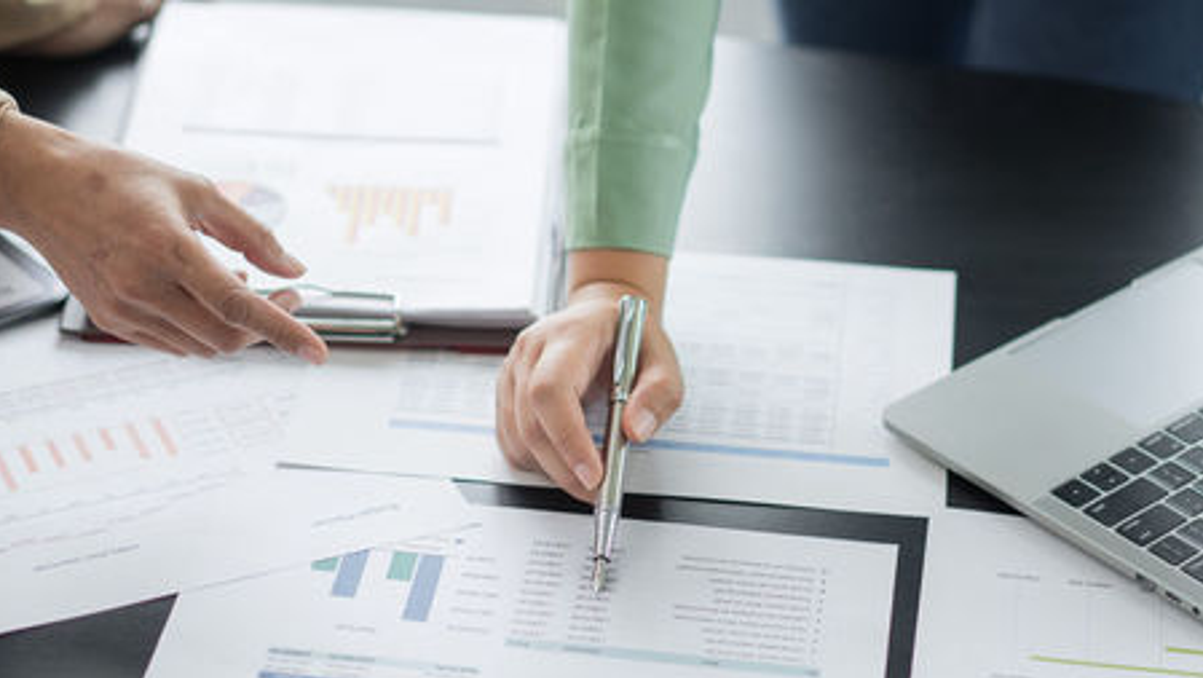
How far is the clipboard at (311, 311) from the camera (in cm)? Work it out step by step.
Opposite edges: (61, 310), (524, 325)
Actual size ≈ 30.7 cm
Size in the image = √((524 - 61)² + (325 - 310)²) = 463 px
Focal length ≈ 1770 px
Depth = focal length · actual size / size in the image = 1770 · 30.7 / 463 = 117.4 cm
